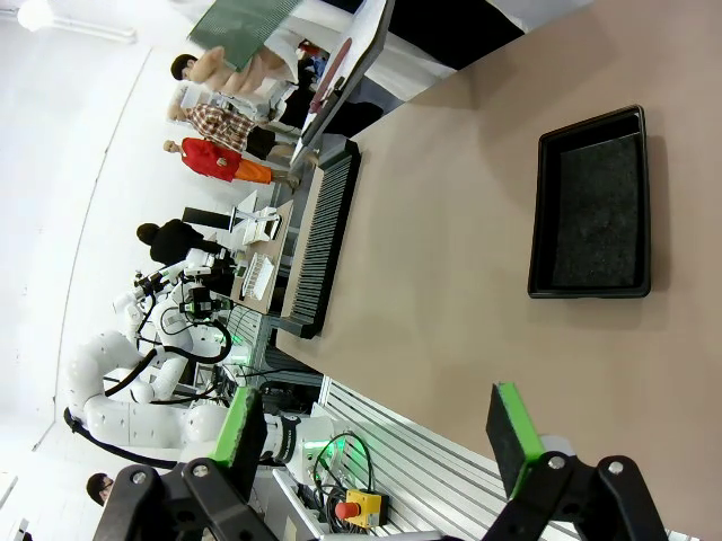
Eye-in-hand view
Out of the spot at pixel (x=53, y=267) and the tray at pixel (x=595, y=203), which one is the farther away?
the spot at pixel (x=53, y=267)
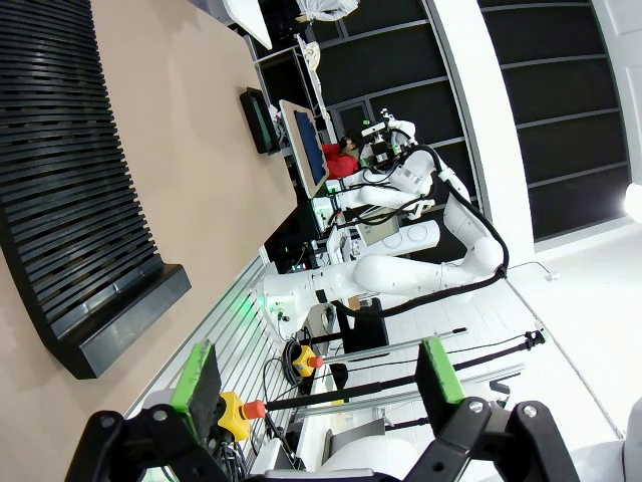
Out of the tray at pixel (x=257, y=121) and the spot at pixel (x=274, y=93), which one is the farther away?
the spot at pixel (x=274, y=93)
